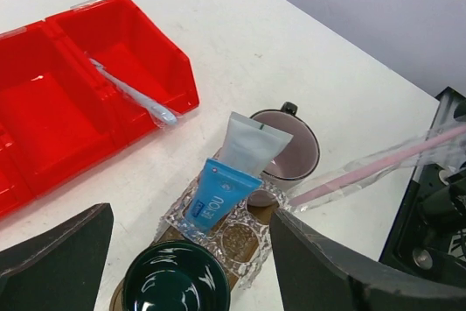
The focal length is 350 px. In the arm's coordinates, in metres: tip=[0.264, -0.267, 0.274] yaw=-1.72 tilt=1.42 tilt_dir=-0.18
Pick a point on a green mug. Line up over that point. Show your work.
Green mug: pixel (177, 288)
Where the gripper would land: (145, 302)
Offset right in the picture ≈ 0.028 m
Offset up in the picture ≈ 0.013 m
Picture right, in the arm's axes = (cos(yaw), sin(yaw)) = (cos(-1.72), sin(-1.72)) = (-0.149, -0.989)
Picture up, in the arm's axes = (-sin(yaw), cos(yaw)) = (0.989, -0.149)
Move = offset right × picture right + offset up × picture up = 0.028 × (-0.149, -0.989) + 0.013 × (0.989, -0.149) = (0.009, -0.030) m
Goal = tip + move = (0.264, -0.267) + (0.009, -0.030) = (0.273, -0.297) m
Length of the move = √(0.009² + (-0.030)²) = 0.031 m
Lined up before the move (within 0.02 m)? 0.031 ≥ 0.02, so no
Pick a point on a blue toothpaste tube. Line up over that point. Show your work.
Blue toothpaste tube: pixel (225, 186)
Where the gripper would land: (145, 302)
Offset right in the picture ≈ 0.045 m
Offset up in the picture ≈ 0.069 m
Picture right, in the arm's axes = (cos(yaw), sin(yaw)) = (cos(-1.72), sin(-1.72)) = (-0.149, -0.989)
Picture up, in the arm's axes = (-sin(yaw), cos(yaw)) = (0.989, -0.149)
Move = offset right × picture right + offset up × picture up = 0.045 × (-0.149, -0.989) + 0.069 × (0.989, -0.149) = (0.062, -0.055) m
Goal = tip + move = (0.264, -0.267) + (0.062, -0.055) = (0.326, -0.322) m
Length of the move = √(0.062² + (-0.055)²) = 0.083 m
Lined up before the move (within 0.02 m)? 0.083 ≥ 0.02, so no
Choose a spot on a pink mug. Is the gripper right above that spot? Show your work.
Pink mug: pixel (296, 161)
Where the gripper would land: (145, 302)
Offset right in the picture ≈ 0.157 m
Offset up in the picture ≈ 0.158 m
Picture right, in the arm's axes = (cos(yaw), sin(yaw)) = (cos(-1.72), sin(-1.72)) = (-0.149, -0.989)
Picture up, in the arm's axes = (-sin(yaw), cos(yaw)) = (0.989, -0.149)
Move = offset right × picture right + offset up × picture up = 0.157 × (-0.149, -0.989) + 0.158 × (0.989, -0.149) = (0.133, -0.179) m
Goal = tip + move = (0.264, -0.267) + (0.133, -0.179) = (0.397, -0.446) m
Length of the move = √(0.133² + (-0.179)²) = 0.223 m
Lined up (within 0.02 m)? 0.223 ≥ 0.02, so no
